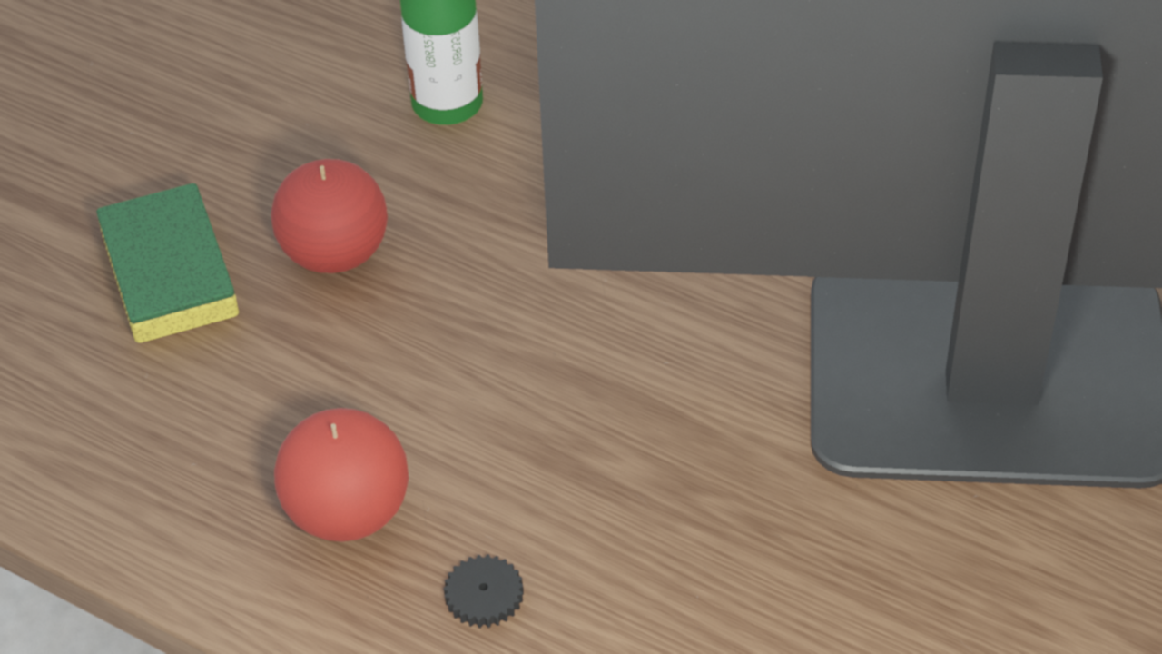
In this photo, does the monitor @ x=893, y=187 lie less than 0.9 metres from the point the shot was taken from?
Nope

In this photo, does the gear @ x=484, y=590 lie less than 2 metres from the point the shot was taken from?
Yep

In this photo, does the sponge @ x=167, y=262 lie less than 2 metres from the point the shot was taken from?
Yep

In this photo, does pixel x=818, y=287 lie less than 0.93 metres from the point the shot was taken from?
Nope

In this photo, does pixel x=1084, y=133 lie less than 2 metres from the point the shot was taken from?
Yep

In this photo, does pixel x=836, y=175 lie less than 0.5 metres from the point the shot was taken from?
Nope

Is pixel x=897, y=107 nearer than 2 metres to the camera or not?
Yep

